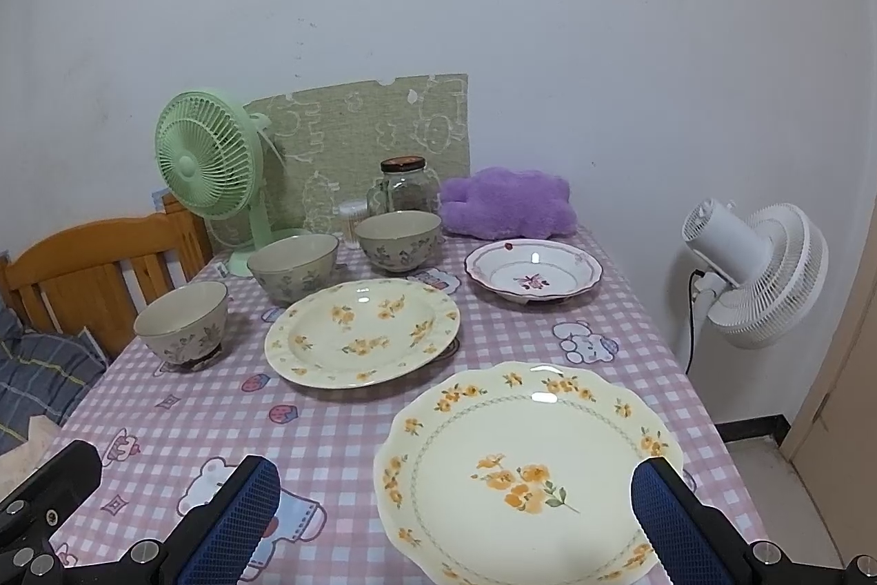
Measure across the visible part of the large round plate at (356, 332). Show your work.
Physical size ≈ 20.6 cm
Opposite edges: (265, 349), (459, 317)
Apparent size = √((459 − 265)² + (349 − 317)²) = 197 px
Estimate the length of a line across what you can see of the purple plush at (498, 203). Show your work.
Physical size ≈ 21.8 cm
Opposite edges: (441, 203), (569, 203)
Apparent size = 569 − 441 = 128 px
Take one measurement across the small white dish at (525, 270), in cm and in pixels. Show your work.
Physical size ≈ 17.6 cm
Opposite edges: (466, 271), (602, 271)
Apparent size = 602 − 466 = 136 px
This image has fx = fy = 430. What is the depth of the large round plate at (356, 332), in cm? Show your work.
Distance = focal length × physical size / apparent size = 430 × 20.6 / 197 = 45.0 cm
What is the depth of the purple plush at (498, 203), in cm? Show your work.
Distance = focal length × physical size / apparent size = 430 × 21.8 / 128 = 73.2 cm
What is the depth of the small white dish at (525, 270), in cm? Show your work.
Distance = focal length × physical size / apparent size = 430 × 17.6 / 136 = 55.6 cm
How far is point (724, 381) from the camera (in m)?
1.038
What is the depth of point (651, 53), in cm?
58.6
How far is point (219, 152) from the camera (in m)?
0.486
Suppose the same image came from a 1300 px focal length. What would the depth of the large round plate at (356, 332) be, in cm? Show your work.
Distance = focal length × physical size / apparent size = 1300 × 20.6 / 197 = 135.9 cm
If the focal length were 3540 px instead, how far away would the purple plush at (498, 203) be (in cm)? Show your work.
Distance = focal length × physical size / apparent size = 3540 × 21.8 / 128 = 602.9 cm
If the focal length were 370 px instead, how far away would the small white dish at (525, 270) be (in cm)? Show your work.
Distance = focal length × physical size / apparent size = 370 × 17.6 / 136 = 47.9 cm
